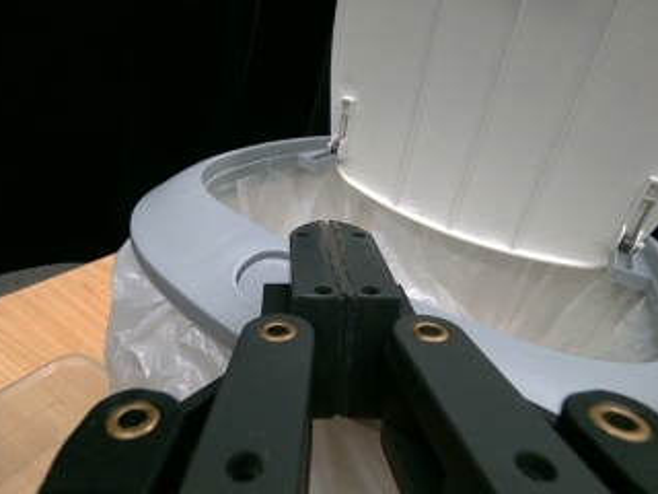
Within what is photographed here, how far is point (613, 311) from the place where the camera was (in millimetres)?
209

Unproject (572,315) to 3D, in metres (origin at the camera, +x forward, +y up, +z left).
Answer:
(0.227, -0.033, -0.117)

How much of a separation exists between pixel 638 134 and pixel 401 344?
181 millimetres

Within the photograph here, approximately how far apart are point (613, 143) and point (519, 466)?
19.2cm

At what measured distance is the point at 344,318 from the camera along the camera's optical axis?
0.277 feet

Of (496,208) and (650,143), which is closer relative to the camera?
(650,143)

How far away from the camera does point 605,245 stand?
211 mm

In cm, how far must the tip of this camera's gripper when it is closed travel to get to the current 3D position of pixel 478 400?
5.7

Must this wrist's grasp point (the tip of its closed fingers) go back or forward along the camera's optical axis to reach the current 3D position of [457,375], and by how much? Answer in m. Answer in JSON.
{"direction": "back", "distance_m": 0.046}

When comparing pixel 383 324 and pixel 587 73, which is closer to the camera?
pixel 383 324

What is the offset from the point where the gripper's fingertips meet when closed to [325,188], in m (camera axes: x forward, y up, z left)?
(0.147, 0.040, 0.001)

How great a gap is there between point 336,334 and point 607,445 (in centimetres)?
4.3

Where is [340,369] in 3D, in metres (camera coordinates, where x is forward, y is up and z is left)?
(0.085, -0.023, -0.002)

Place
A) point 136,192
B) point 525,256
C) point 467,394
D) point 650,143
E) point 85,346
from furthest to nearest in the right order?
1. point 136,192
2. point 85,346
3. point 525,256
4. point 650,143
5. point 467,394

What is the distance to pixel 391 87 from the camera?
24.0cm

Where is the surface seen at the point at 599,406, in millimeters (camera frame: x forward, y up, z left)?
(65, -22, -37)

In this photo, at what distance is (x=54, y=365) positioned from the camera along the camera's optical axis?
14.93 inches

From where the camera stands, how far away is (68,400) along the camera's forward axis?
356mm

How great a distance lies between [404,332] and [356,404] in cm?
1.9

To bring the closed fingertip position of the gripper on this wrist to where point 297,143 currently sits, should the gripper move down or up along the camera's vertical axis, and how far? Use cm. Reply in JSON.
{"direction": "up", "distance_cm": 6.3}

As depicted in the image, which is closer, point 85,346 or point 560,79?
point 560,79

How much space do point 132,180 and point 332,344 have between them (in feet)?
4.280

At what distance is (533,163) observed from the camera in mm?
218

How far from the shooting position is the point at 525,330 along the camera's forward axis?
0.245 m

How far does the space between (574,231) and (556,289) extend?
3.1 cm

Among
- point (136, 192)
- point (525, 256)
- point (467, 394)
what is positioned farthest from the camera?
point (136, 192)

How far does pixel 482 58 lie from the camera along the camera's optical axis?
0.218 meters
